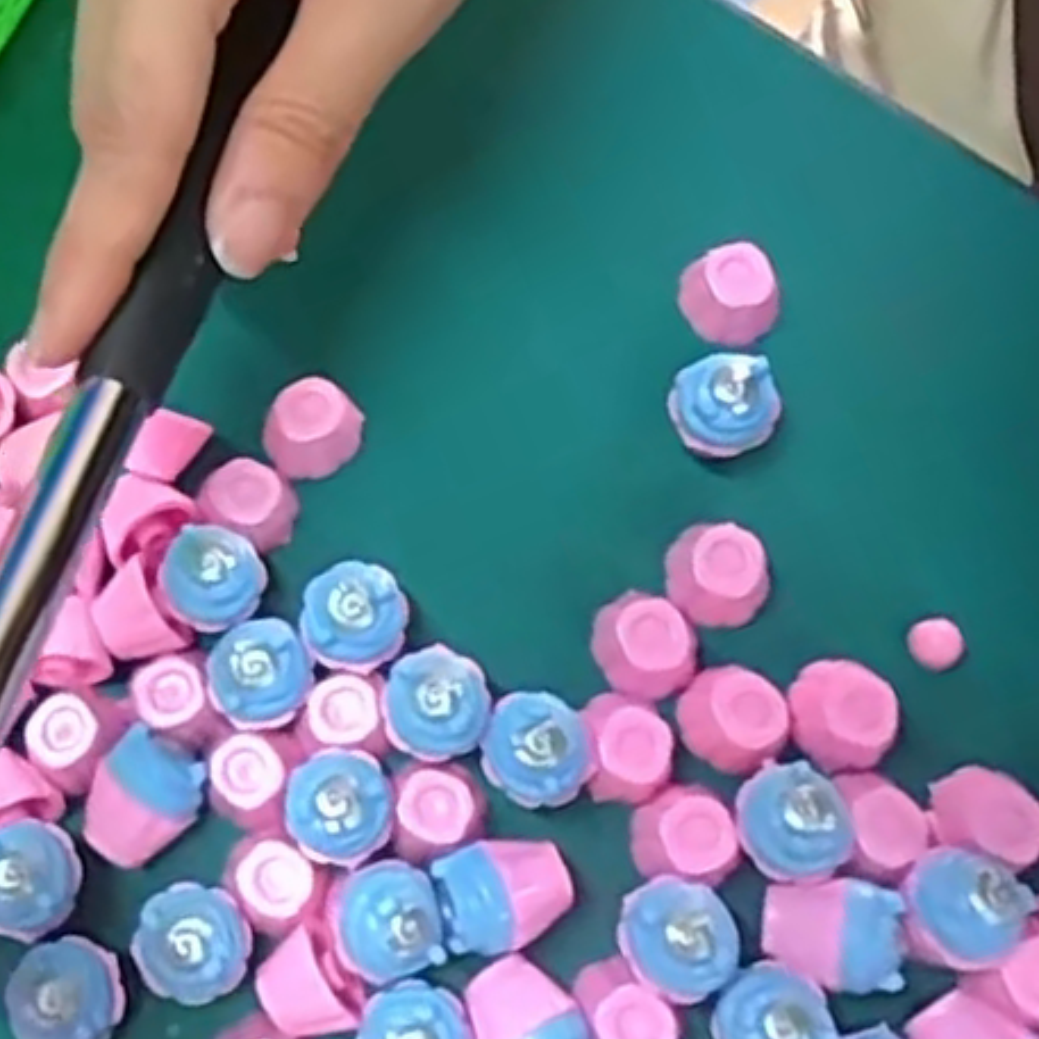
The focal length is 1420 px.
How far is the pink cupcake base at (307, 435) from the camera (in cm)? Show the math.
Endpoints: (313, 376), (313, 480)
Real span ≈ 2.2 cm
Span in the image = 480 − 376 = 104 px
Distance = focal length × real span ÷ span in the image = 1420 × 2.2 ÷ 104 = 30.0 cm
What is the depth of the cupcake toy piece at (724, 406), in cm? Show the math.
Endpoints: (666, 406), (783, 406)
Real span ≈ 2.4 cm
Span in the image = 783 − 666 = 117 px
Distance = focal length × real span ÷ span in the image = 1420 × 2.4 ÷ 117 = 29.1 cm
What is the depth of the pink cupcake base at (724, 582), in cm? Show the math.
Endpoints: (719, 522), (718, 629)
Real span ≈ 2.1 cm
Span in the image = √((719 − 718)² + (629 − 522)²) = 107 px
Distance = focal length × real span ÷ span in the image = 1420 × 2.1 ÷ 107 = 27.9 cm
